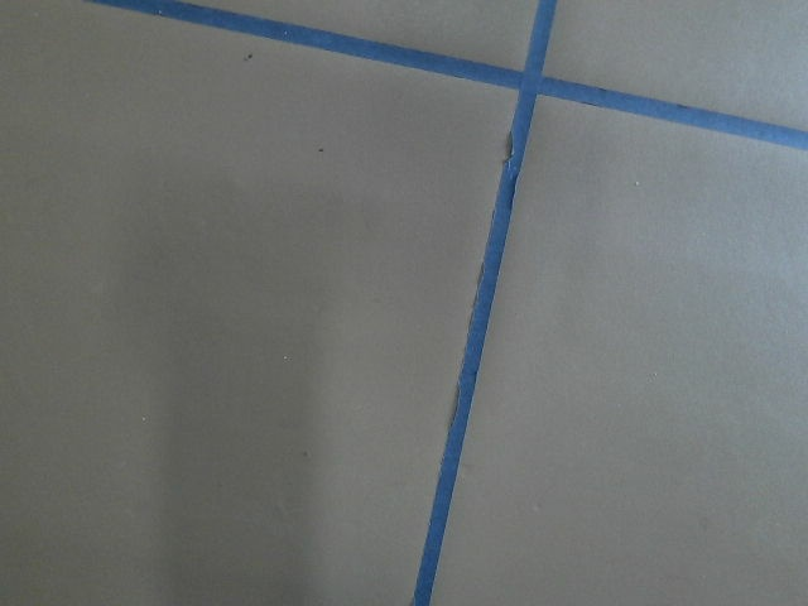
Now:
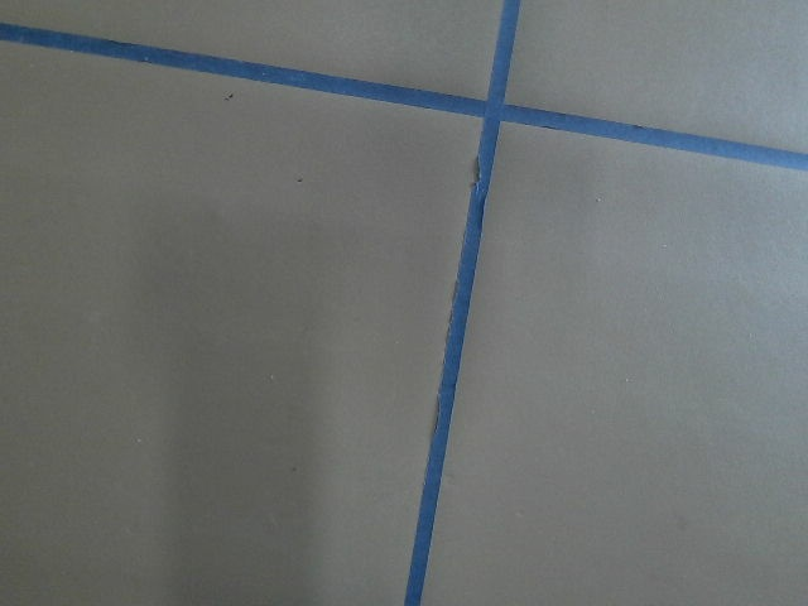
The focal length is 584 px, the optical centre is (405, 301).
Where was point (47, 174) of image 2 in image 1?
[50, 133]
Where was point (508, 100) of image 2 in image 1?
[546, 72]
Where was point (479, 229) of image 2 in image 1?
[509, 209]
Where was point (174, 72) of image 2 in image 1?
[190, 27]
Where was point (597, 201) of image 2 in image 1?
[635, 184]
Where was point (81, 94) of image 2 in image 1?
[89, 47]
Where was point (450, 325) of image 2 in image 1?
[473, 309]
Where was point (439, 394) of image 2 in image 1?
[460, 381]
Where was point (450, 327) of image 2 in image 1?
[473, 312]
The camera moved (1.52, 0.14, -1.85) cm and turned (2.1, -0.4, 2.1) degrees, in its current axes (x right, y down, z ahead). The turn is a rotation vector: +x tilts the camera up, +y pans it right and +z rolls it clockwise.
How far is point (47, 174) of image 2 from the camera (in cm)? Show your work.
In image 1: (50, 133)
Lens distortion: small
Without the rotation = (50, 133) rotated by (-2.1, 0.4, -2.1) degrees = (53, 169)
Disparity in x = 53 - 47 = 6 px, too small to triangulate
Depth ≈ 35.2 cm
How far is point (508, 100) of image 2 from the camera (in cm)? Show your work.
In image 1: (546, 72)
Lens distortion: small
Without the rotation = (546, 72) rotated by (-2.1, 0.4, -2.1) degrees = (540, 91)
Disparity in x = 540 - 508 = 32 px
Pixels from centre = 540 - 405 = 135 px
Depth = (focal length * move right - pixels from centre * move ahead) / disparity = (584 * 1.52 - 135 * (-1.85)) / 32 = (887.68 - (-249.75)) / 32 = 1137.43 / 32 = 35.5 cm
